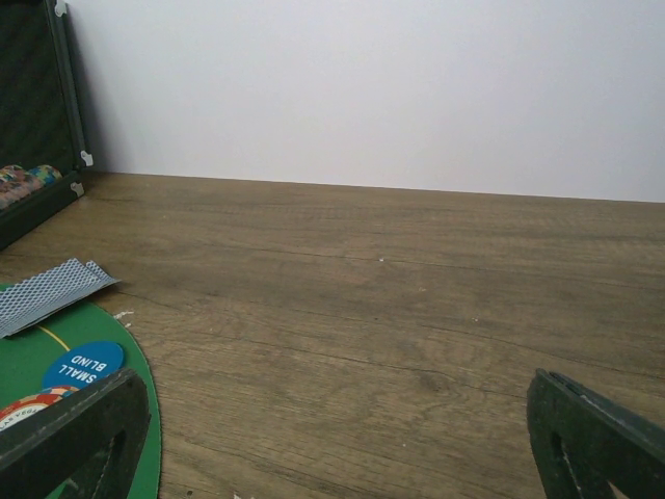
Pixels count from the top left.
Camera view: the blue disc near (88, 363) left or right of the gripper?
left
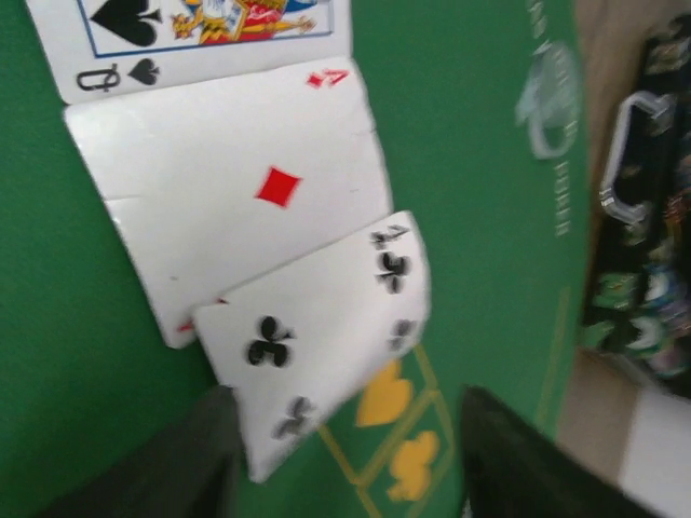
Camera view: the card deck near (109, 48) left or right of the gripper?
left
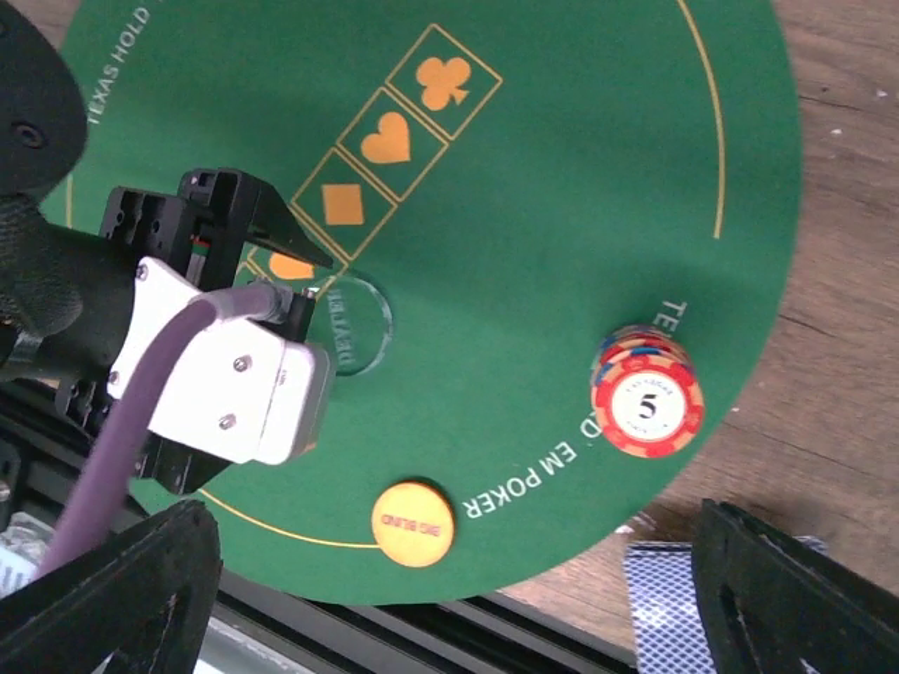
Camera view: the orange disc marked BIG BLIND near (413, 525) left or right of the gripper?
left
